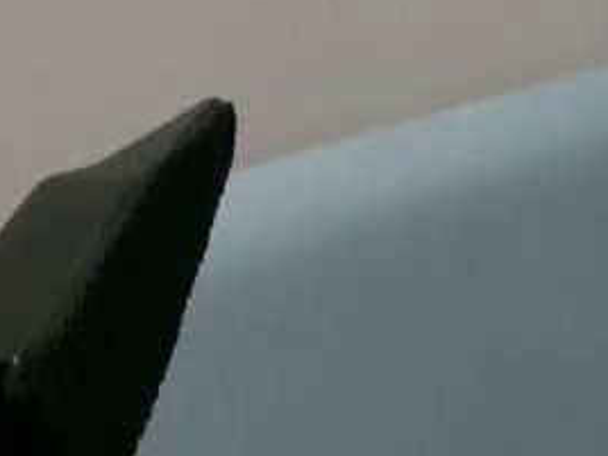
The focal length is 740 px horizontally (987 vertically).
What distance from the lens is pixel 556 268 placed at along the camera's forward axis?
568 mm

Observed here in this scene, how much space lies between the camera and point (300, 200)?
519 mm

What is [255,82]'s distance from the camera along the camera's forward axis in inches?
24.55

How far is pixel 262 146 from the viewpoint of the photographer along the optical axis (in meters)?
0.640

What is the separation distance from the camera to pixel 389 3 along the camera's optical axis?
642 millimetres

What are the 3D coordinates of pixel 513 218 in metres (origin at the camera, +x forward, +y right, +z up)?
(0.553, 0.161, 0.004)

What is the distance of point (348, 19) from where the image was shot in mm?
634

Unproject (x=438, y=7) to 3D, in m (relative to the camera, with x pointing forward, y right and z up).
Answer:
(0.655, 0.122, 0.150)

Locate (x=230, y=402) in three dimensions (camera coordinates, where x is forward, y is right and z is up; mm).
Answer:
(517, -46, -86)

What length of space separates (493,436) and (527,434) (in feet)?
0.102

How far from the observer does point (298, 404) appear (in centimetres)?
53.0

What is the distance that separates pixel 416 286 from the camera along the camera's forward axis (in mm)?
539

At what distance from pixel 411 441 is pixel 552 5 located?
35.0cm

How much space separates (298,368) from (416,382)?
0.090 m

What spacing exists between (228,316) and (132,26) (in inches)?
7.67

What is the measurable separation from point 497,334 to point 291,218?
177 mm

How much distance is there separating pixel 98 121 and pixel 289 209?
0.172 m

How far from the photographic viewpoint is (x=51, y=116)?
1.925 ft
